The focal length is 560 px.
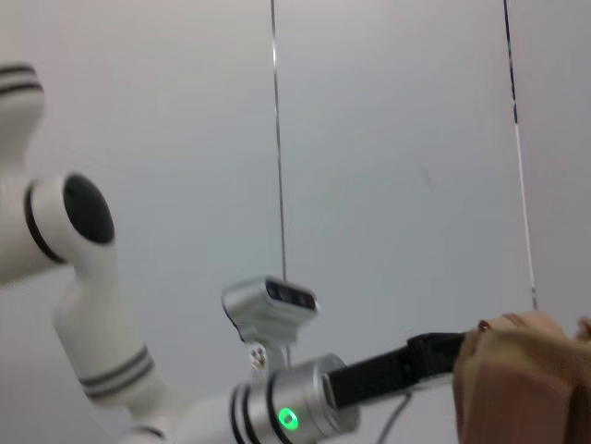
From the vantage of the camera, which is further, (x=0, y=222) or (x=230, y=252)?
(x=230, y=252)

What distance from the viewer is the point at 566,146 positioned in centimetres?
86.5

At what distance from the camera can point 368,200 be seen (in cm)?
86.8

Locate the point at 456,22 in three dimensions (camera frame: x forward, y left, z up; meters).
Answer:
(0.932, -0.256, 0.331)

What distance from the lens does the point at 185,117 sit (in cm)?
82.3

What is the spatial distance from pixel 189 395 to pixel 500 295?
499 millimetres

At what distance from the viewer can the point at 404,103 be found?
897 millimetres

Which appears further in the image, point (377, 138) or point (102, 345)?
point (377, 138)

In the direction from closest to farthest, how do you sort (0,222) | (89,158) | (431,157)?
(0,222), (89,158), (431,157)

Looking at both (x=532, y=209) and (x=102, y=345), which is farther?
(x=532, y=209)

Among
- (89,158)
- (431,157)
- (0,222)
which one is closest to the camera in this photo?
(0,222)

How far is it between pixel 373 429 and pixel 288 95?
0.514 meters

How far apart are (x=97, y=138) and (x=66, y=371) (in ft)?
1.055

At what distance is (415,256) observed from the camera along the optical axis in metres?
0.873

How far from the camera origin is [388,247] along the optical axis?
0.866 metres

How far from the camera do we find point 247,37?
85.5cm

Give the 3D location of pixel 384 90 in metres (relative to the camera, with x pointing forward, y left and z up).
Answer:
(0.893, -0.132, 0.212)

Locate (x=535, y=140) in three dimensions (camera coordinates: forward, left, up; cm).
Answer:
(90.4, -37.4, 13.3)

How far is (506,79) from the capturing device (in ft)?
3.079

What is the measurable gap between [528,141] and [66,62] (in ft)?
2.342

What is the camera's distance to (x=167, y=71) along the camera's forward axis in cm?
82.4

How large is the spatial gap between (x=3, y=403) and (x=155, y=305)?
0.227 meters

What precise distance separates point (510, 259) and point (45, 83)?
74.6 cm
